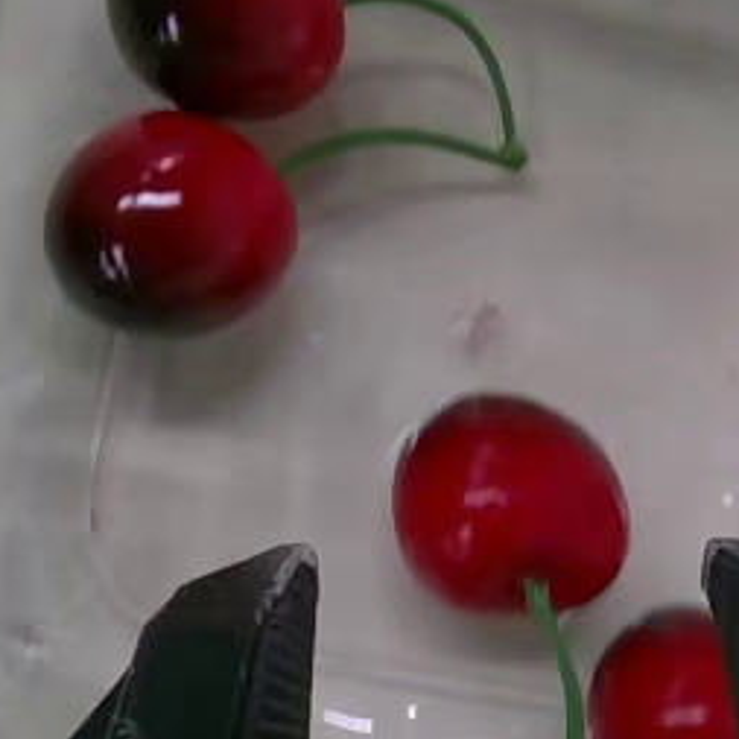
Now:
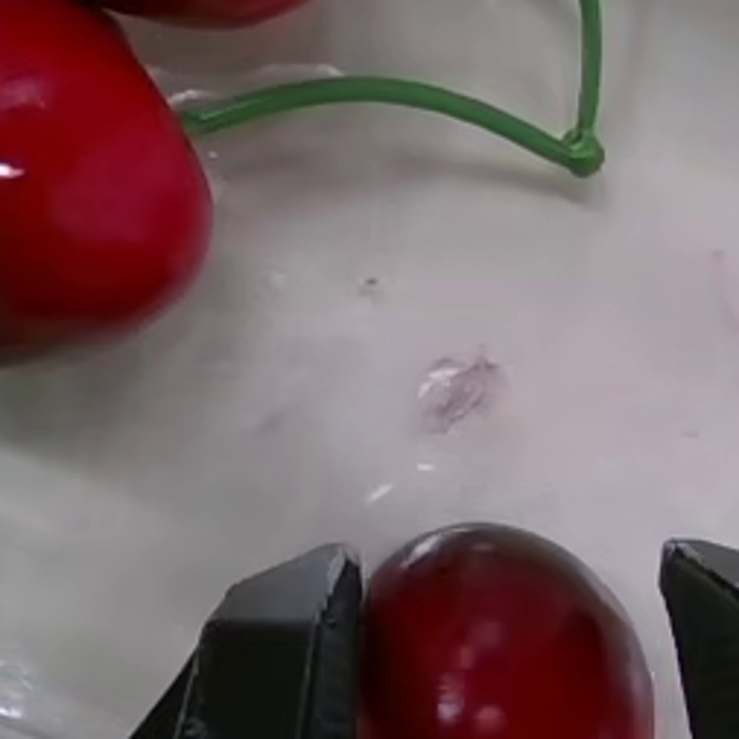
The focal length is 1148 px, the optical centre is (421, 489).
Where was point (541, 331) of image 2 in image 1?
[519, 283]
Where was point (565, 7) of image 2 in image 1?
[478, 78]
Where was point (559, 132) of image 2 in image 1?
[495, 146]
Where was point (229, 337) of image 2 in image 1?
[314, 327]
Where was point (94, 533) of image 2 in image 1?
[251, 478]
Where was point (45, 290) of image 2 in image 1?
[207, 267]
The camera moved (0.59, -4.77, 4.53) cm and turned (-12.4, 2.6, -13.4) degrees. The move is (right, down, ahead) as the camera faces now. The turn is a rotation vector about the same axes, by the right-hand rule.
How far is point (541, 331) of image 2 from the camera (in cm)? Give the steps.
Match in image 1: (519, 283)
Lens distortion: small
Without the rotation = (519, 283) rotated by (12.4, -2.6, 13.4) degrees = (549, 40)
Parallax in y = 40 − 331 = -291 px
Pixels from centre = 40 − 489 = -449 px
Depth = (focal length × move down − pixels from centre × move ahead) ÷ parallax = (1148 × (-4.77) − (-449) × 4.53) ÷ (-291) = (-5475.96 − (-2033.97)) ÷ (-291) = -3441.99 ÷ (-291) = 11.8 cm
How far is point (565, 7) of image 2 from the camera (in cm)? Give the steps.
Match in image 1: (478, 78)
Lens distortion: small
Without the rotation = (478, 78) rotated by (12.4, -2.6, 13.4) degrees = (564, -205)
Parallax in y = -205 − 7 = -212 px
Pixels from centre = -205 − 489 = -694 px
Depth = (focal length × move down − pixels from centre × move ahead) ÷ parallax = (1148 × (-4.77) − (-694) × 4.53) ÷ (-212) = (-5475.96 − (-3143.82)) ÷ (-212) = -2332.14 ÷ (-212) = 11.0 cm
